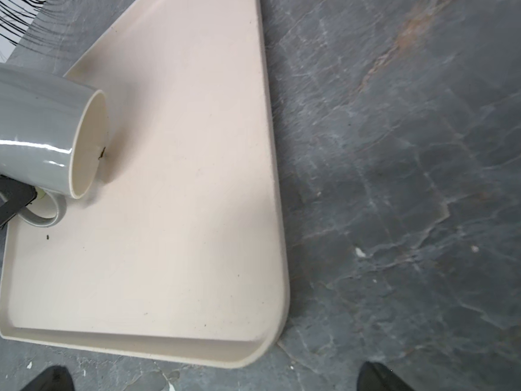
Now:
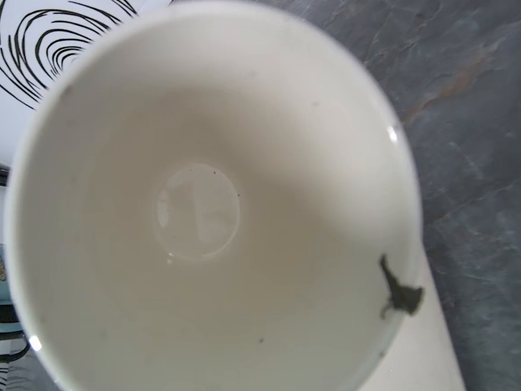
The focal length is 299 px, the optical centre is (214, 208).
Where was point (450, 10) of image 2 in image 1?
out of view
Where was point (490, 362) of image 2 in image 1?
[298, 134]
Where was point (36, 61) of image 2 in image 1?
out of view
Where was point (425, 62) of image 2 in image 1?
out of view
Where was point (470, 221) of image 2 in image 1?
[301, 30]
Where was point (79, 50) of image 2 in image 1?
out of view
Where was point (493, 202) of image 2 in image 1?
[318, 11]
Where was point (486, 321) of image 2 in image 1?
[300, 104]
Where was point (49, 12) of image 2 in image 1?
out of view
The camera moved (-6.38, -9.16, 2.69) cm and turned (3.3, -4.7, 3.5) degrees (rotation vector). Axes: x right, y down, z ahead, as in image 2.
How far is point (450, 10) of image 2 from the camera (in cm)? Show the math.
Match in image 1: out of view, so can't triangulate
Depth by eye ~ 16.0 cm
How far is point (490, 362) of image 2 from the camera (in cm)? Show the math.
Match in image 1: (298, 134)
Lens distortion: small, but non-square pixels can throw off triangulation
Depth by eye ~ 12.7 cm
